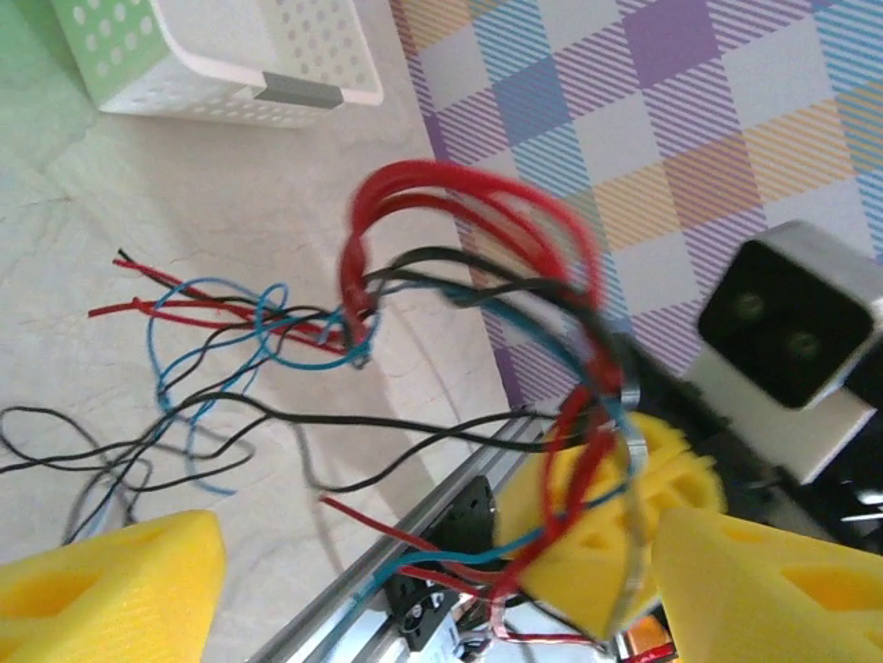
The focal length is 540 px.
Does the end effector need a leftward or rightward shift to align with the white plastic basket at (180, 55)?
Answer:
left
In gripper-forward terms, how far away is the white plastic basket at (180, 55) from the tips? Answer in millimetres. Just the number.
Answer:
235
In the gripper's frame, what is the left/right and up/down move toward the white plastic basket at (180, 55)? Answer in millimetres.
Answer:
left 127 / up 79
